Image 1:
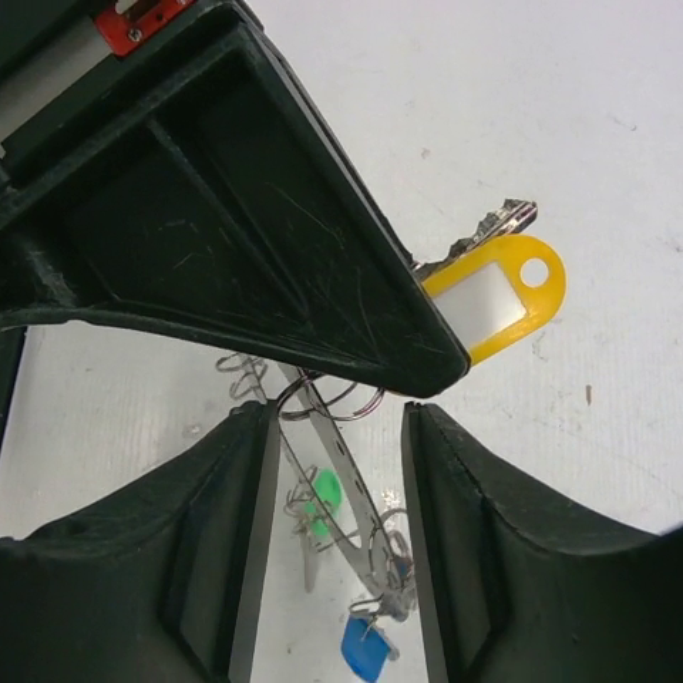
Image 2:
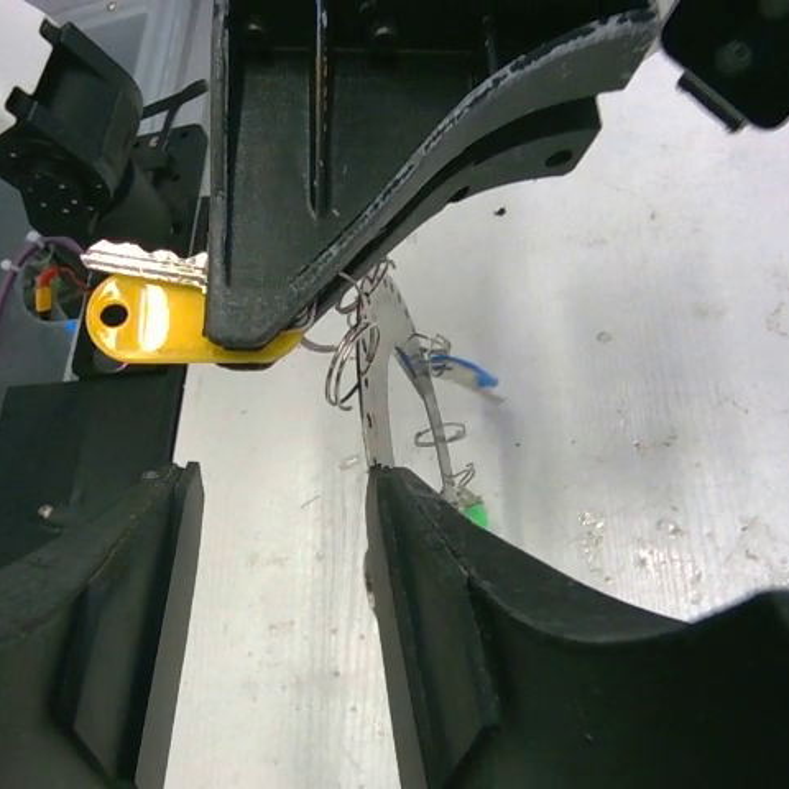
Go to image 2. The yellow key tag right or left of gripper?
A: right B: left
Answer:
B
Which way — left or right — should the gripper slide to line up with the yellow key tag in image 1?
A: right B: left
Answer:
A
